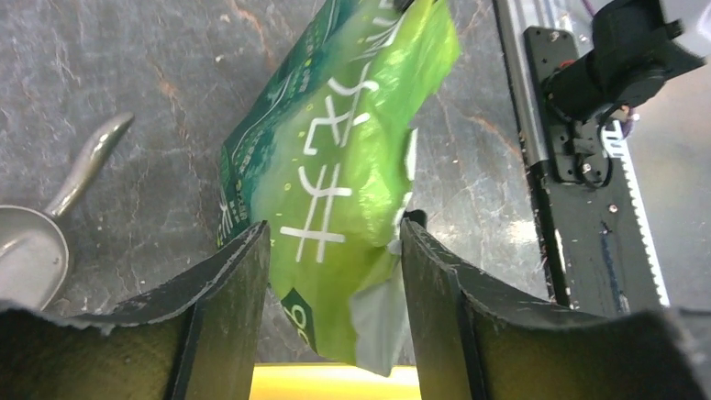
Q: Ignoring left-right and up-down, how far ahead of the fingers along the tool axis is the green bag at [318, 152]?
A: 4.4 cm forward.
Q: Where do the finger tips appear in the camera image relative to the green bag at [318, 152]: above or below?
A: In the camera image, the finger tips are below the green bag at [318, 152].
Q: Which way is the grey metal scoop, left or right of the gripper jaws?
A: Left for the grey metal scoop.
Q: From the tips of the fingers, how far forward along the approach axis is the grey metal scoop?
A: Looks like 5.9 cm.
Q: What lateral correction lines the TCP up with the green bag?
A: Roughly 0.8 cm to the left.
